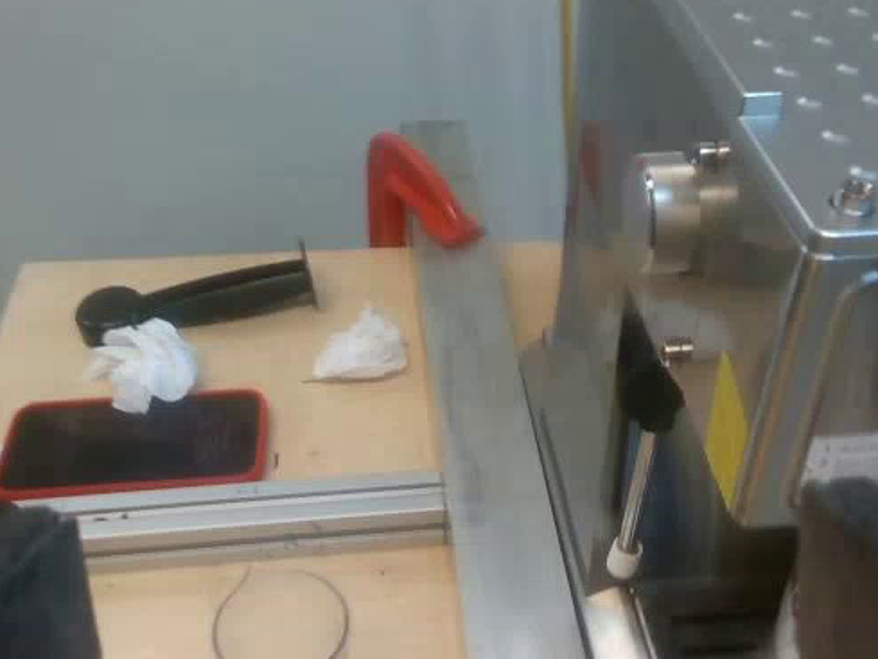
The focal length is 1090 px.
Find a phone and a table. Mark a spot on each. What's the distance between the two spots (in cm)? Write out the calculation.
Phone: pixel (130, 444), depth ≈ 62.5 cm
Table: pixel (164, 616), depth ≈ 55.2 cm
Difference across the image ≈ 8.7 cm
Depth difference = 62.5 − 55.2 = 7.3 cm
Total distance = √(difference across the image² + depth difference²) = √(8.7² + 7.3²) = 11.4 cm
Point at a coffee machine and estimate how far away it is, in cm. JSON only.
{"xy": [794, 221], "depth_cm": 25.1}
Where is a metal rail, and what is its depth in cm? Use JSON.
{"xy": [184, 516], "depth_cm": 56.8}
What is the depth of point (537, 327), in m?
0.71
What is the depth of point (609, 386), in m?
0.43
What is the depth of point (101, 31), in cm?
107.1
